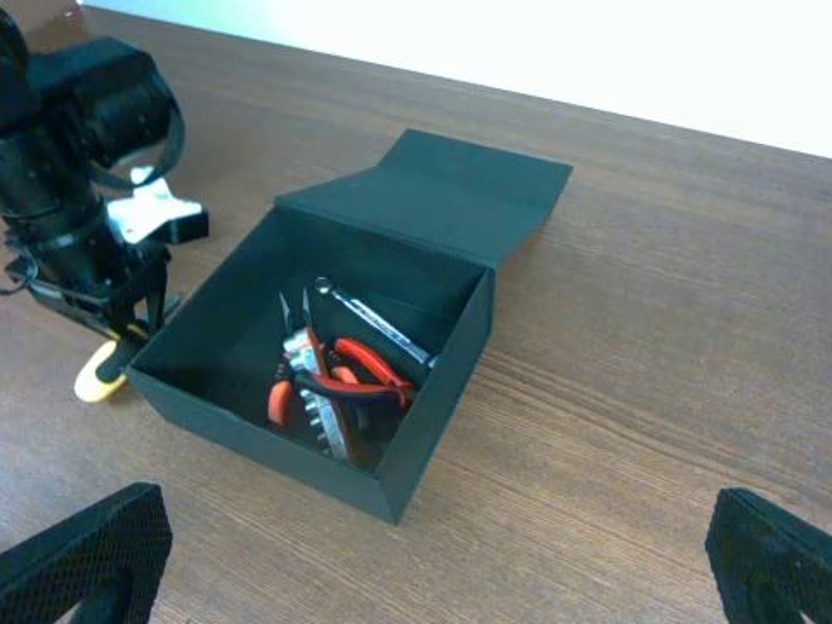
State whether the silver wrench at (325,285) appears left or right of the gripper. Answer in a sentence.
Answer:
Aligning the TCP with the silver wrench at (325,285) requires a shift to the left.
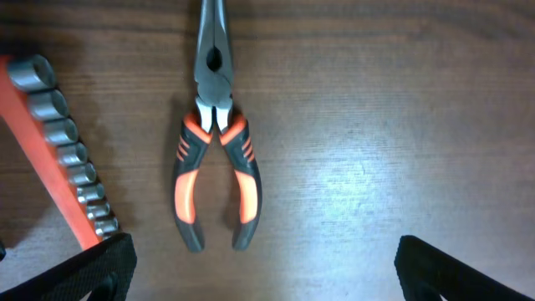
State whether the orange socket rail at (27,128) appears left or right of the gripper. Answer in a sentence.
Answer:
Aligning the TCP with the orange socket rail at (27,128) requires a shift to the left.
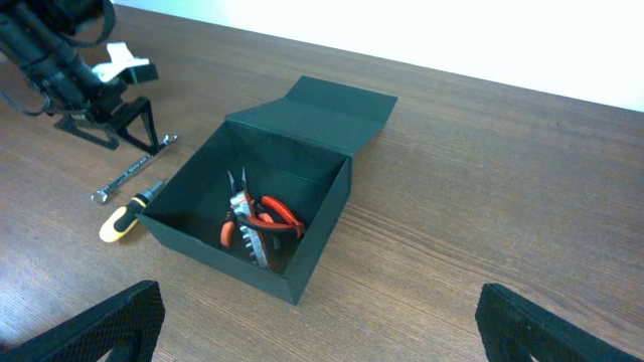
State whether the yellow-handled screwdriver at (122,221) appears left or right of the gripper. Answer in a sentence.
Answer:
Aligning the TCP with the yellow-handled screwdriver at (122,221) requires a shift to the left.
